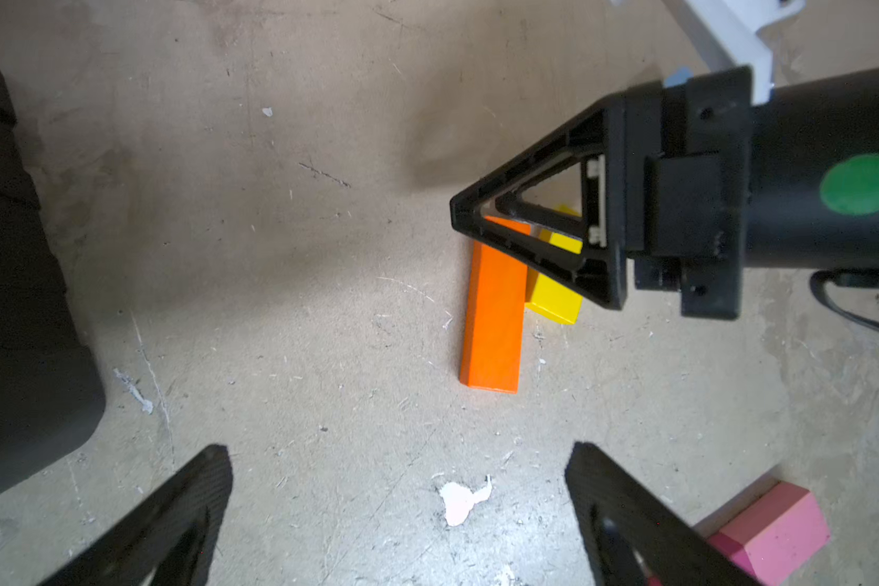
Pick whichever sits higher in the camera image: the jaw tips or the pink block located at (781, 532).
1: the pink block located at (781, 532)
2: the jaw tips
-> 2
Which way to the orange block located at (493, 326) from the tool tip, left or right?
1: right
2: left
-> 1
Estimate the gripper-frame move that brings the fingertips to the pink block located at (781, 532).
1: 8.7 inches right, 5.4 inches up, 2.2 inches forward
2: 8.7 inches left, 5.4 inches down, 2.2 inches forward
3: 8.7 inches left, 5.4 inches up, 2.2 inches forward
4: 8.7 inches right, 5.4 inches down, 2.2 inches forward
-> 4
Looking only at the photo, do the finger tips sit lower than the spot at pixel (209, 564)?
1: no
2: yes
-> 1
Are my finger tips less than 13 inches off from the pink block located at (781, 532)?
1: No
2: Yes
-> 2
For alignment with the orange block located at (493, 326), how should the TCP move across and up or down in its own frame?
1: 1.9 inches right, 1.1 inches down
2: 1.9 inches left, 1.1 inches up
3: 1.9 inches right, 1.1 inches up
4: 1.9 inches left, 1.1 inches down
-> 1
